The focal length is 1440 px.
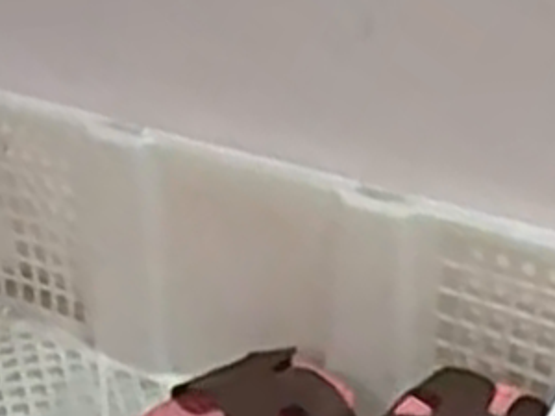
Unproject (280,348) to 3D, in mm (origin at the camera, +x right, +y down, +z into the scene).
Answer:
(2, 81, 834)

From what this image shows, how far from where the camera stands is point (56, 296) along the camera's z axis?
926 millimetres

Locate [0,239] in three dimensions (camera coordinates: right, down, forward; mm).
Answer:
(-182, 20, 940)

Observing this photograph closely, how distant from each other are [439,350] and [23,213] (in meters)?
0.281

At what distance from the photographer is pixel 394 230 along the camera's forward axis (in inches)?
30.13

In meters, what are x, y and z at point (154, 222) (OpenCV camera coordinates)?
(-0.072, 0.009, 0.844)

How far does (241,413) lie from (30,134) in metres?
0.222

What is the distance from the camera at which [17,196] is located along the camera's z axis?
2.945 feet

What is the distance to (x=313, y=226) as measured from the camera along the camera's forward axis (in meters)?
0.783

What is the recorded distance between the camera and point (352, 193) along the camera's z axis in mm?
764

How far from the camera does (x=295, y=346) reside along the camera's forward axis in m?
0.825

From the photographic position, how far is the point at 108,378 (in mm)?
896

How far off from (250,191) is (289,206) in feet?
0.077

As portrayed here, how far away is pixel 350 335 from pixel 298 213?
0.079 meters

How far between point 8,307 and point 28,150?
0.127 metres

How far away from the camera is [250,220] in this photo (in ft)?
2.644

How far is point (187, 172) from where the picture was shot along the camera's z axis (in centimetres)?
81.4

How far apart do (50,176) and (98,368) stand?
0.127 metres
